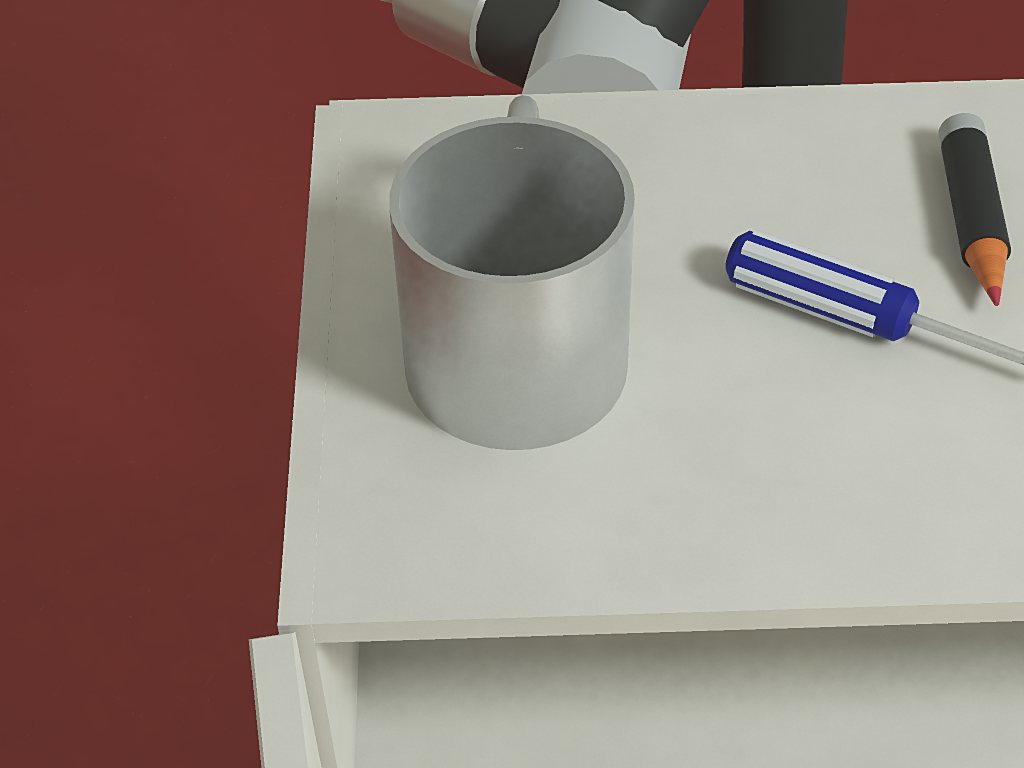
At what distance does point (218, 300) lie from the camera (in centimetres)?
265.0

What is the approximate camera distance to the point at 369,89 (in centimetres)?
296.4

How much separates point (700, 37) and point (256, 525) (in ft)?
3.95

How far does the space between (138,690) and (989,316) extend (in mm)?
1748

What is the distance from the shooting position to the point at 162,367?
100.95 inches

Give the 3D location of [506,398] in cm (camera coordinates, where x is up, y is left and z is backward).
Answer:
(-0.5, 0.2, -57.0)

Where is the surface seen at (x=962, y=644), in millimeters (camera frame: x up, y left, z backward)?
(-101, -174, -701)

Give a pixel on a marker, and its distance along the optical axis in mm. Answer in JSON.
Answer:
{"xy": [975, 200], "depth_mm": 640}

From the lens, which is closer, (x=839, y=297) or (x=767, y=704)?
(x=839, y=297)

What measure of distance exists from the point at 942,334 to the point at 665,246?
0.10 metres

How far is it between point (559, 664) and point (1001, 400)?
0.20 m

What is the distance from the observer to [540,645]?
705 mm

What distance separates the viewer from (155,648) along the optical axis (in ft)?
7.38

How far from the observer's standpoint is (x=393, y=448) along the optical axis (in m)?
0.59

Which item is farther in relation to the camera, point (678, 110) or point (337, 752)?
point (678, 110)

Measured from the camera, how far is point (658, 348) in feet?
2.03

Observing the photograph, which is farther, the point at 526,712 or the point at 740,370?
the point at 526,712

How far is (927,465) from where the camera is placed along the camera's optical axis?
1.909 feet
